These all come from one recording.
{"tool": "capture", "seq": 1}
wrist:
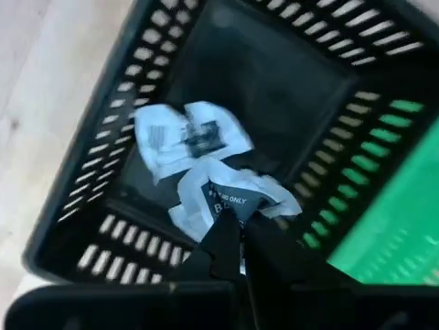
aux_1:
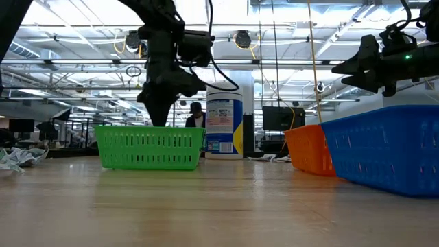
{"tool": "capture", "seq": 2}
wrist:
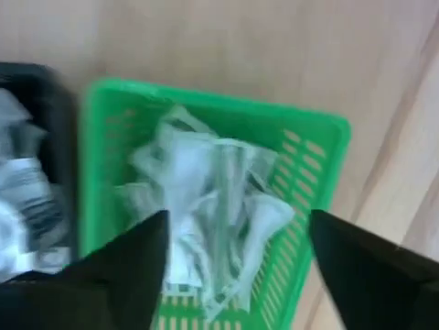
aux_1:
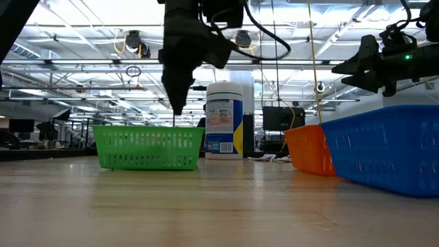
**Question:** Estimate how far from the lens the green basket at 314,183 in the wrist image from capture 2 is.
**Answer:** 14.5 centimetres from the camera.

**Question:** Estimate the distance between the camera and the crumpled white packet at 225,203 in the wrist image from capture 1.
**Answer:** Depth: 10.5 centimetres.

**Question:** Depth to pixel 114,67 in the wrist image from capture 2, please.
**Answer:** 16.0 centimetres from the camera.

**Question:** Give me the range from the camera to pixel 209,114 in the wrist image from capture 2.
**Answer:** Around 17.0 centimetres.

